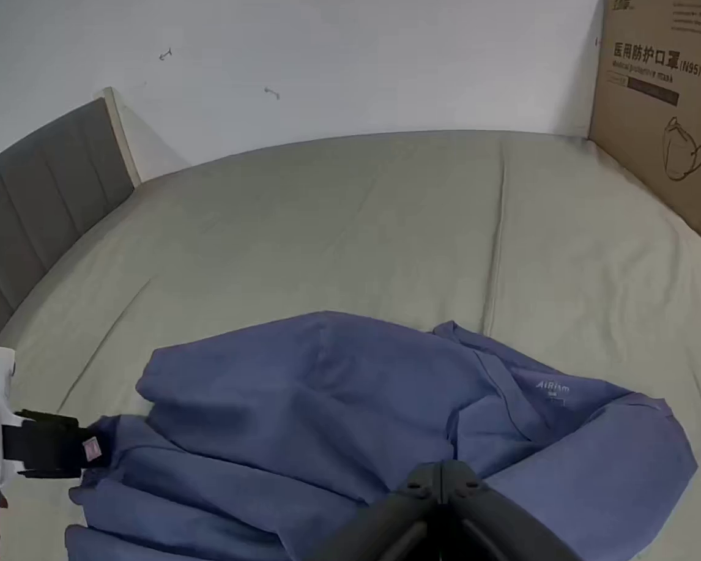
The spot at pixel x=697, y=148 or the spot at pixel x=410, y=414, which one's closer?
the spot at pixel x=410, y=414
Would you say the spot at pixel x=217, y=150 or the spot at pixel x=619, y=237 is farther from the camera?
the spot at pixel x=217, y=150
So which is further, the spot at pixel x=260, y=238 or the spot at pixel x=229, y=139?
the spot at pixel x=229, y=139
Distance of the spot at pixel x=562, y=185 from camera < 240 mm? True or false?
false
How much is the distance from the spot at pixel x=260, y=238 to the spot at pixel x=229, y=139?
~684 mm
